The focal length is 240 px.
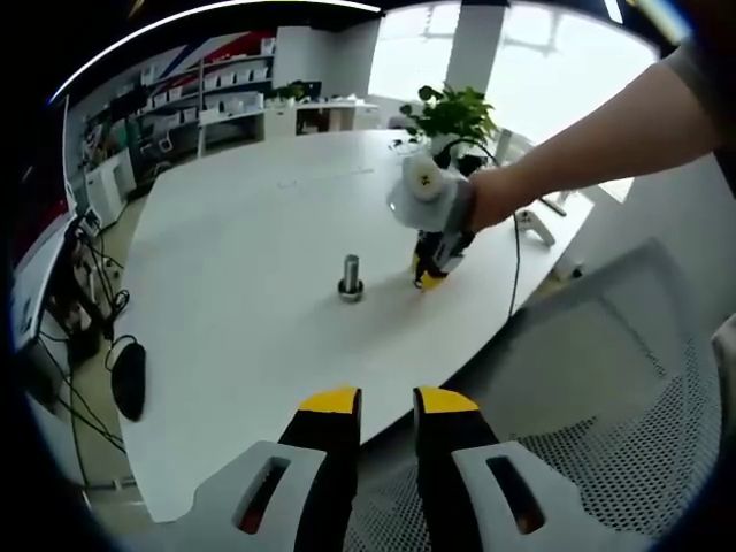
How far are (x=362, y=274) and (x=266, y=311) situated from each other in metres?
0.154

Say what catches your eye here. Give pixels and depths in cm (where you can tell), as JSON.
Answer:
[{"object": "black computer mouse", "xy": [127, 382]}, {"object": "green leafy potted plant", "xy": [454, 117], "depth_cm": 79.0}]

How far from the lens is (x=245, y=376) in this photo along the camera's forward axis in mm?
230

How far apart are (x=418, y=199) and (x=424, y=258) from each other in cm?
12.8

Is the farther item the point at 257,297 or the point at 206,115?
the point at 206,115

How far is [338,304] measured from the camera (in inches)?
12.80

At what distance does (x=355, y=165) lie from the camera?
72.1cm

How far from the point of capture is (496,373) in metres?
0.284

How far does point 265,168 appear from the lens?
0.648 metres

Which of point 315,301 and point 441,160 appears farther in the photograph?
point 315,301

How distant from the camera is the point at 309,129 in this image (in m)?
3.126

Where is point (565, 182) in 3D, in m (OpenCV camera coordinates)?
(0.194, -0.106, 0.194)

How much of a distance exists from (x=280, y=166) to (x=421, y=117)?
0.593 m

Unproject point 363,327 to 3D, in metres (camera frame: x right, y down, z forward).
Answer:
(-0.027, 0.059, 0.305)

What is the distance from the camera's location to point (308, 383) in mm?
241

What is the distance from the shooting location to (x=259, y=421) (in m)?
0.199

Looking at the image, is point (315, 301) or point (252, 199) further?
point (252, 199)

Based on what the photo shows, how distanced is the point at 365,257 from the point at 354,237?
5.6cm
